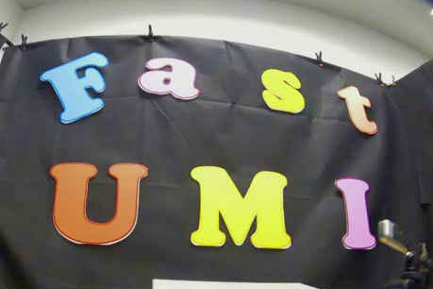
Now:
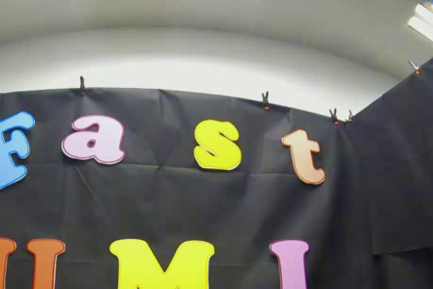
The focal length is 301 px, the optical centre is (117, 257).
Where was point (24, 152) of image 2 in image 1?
[100, 87]
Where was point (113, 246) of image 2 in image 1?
[194, 172]
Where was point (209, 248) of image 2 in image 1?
[282, 180]
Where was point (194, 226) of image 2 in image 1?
[268, 159]
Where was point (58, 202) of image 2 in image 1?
[138, 131]
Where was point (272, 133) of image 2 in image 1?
[328, 87]
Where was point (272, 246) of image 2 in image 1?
[337, 183]
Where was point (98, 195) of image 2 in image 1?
[176, 125]
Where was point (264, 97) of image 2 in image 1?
[318, 56]
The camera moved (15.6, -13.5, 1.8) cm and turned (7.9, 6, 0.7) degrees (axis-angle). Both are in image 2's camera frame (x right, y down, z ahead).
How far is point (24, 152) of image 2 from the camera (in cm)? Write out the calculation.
Same point in image 1: (100, 87)
Lens distortion: too large to triangulate
Estimated depth ≈ 94.9 cm
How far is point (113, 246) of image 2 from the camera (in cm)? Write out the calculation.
Same point in image 1: (194, 172)
Lens distortion: too large to triangulate
Estimated depth ≈ 91.6 cm
